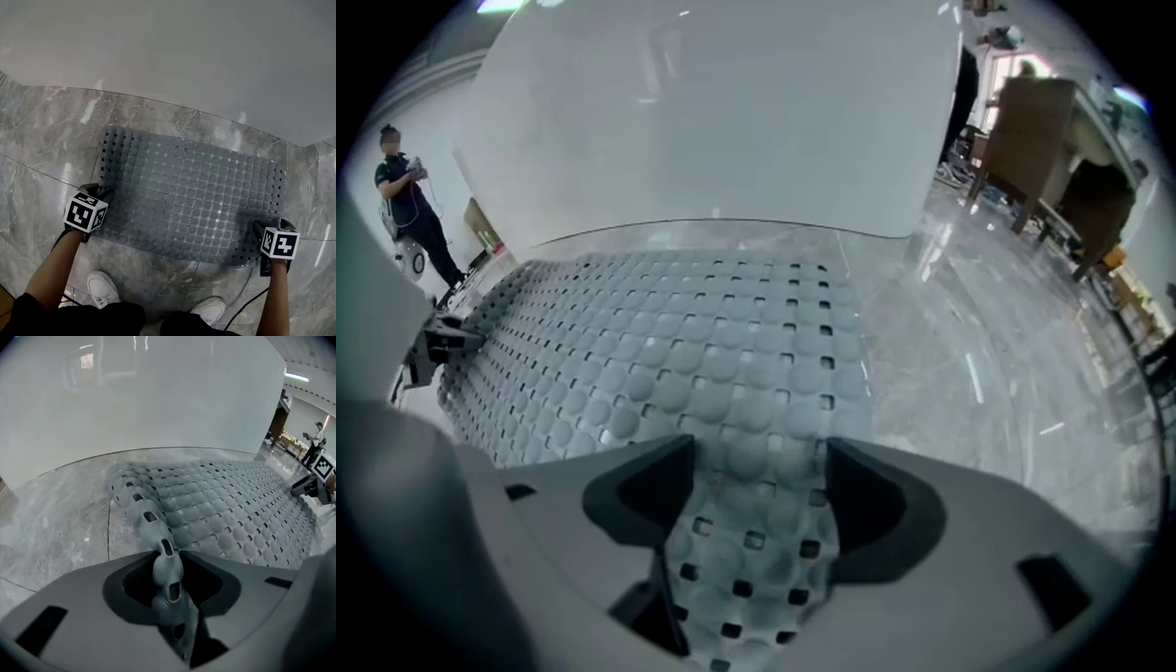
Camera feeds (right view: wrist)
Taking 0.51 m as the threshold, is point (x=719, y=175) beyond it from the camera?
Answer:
Nope.
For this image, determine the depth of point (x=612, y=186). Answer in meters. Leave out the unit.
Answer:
0.253
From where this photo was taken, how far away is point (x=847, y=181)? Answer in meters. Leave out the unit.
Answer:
0.194
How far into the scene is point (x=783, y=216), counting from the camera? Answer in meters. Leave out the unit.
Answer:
0.255
